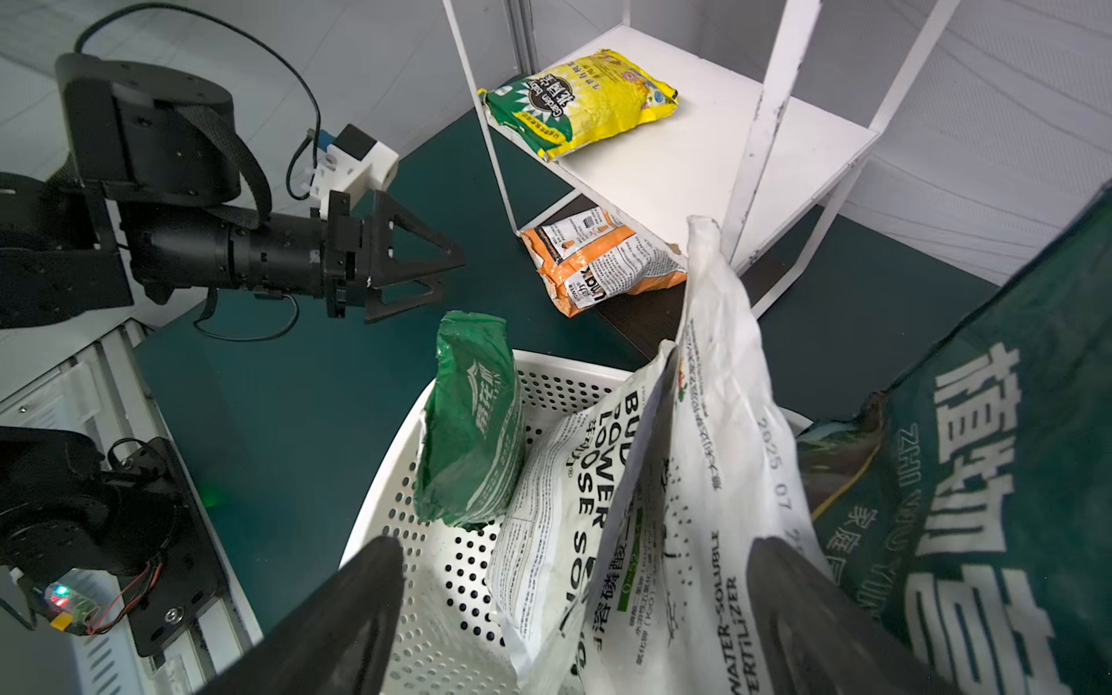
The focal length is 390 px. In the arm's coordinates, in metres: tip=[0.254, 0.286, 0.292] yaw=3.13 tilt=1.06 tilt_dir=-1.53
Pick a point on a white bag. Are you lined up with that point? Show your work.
White bag: pixel (669, 631)
Going straight down, the gripper lands at: (585, 594)
Offset right in the image ≈ 0.036 m
Offset up in the image ≈ -0.013 m
Image right, in the arm's axes = (cos(yaw), sin(yaw)) = (cos(3.13), sin(3.13)) = (-1.000, 0.012)
Image up, in the arm's axes = (-sin(yaw), cos(yaw)) = (-0.012, -1.000)
Move = offset right · image right + offset up · image up = 0.036 · (-1.000, 0.012) + (-0.013) · (-0.012, -1.000) = (-0.036, 0.013) m
Goal = tip + move = (0.254, 0.286) + (-0.036, 0.013) = (0.218, 0.299) m
Distance to move = √((-0.036)² + 0.013²) = 0.038 m
Lined up (within 0.02 m)? 0.038 ≥ 0.02, so no
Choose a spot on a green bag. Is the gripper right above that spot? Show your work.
Green bag: pixel (963, 527)
Going straight down, the gripper lands at: (585, 594)
Offset right in the image ≈ 0.115 m
Offset up in the image ≈ 0.012 m
Image right, in the arm's axes = (cos(yaw), sin(yaw)) = (cos(3.13), sin(3.13)) = (-1.000, 0.012)
Image up, in the arm's axes = (-sin(yaw), cos(yaw)) = (-0.012, -1.000)
Move = offset right · image right + offset up · image up = 0.115 · (-1.000, 0.012) + 0.012 · (-0.012, -1.000) = (-0.115, -0.011) m
Goal = tip + move = (0.254, 0.286) + (-0.115, -0.011) = (0.139, 0.275) m
Distance to move = √((-0.115)² + (-0.011)²) = 0.116 m
Lined up (within 0.02 m)? 0.116 ≥ 0.02, so no
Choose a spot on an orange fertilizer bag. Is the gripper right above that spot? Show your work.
Orange fertilizer bag: pixel (596, 262)
Going straight down, the gripper lands at: (585, 594)
Offset right in the image ≈ 0.014 m
Offset up in the image ≈ 0.290 m
Image right, in the arm's axes = (cos(yaw), sin(yaw)) = (cos(3.13), sin(3.13)) = (-1.000, 0.012)
Image up, in the arm's axes = (-sin(yaw), cos(yaw)) = (-0.012, -1.000)
Move = offset right · image right + offset up · image up = 0.014 · (-1.000, 0.012) + 0.290 · (-0.012, -1.000) = (-0.017, -0.290) m
Goal = tip + move = (0.254, 0.286) + (-0.017, -0.290) = (0.237, -0.004) m
Distance to move = √((-0.017)² + (-0.290)²) = 0.290 m
Lined up (within 0.02 m)? 0.290 ≥ 0.02, so no
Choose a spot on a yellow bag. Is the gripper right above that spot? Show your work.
Yellow bag: pixel (588, 99)
Going straight down, the gripper lands at: (585, 594)
Offset right in the image ≈ 0.010 m
Offset up in the image ≈ 0.321 m
Image right, in the arm's axes = (cos(yaw), sin(yaw)) = (cos(3.13), sin(3.13)) = (-1.000, 0.012)
Image up, in the arm's axes = (-sin(yaw), cos(yaw)) = (-0.012, -1.000)
Move = offset right · image right + offset up · image up = 0.010 · (-1.000, 0.012) + 0.321 · (-0.012, -1.000) = (-0.014, -0.321) m
Goal = tip + move = (0.254, 0.286) + (-0.014, -0.321) = (0.240, -0.035) m
Distance to move = √((-0.014)² + (-0.321)²) = 0.321 m
Lined up (within 0.02 m)? 0.321 ≥ 0.02, so no
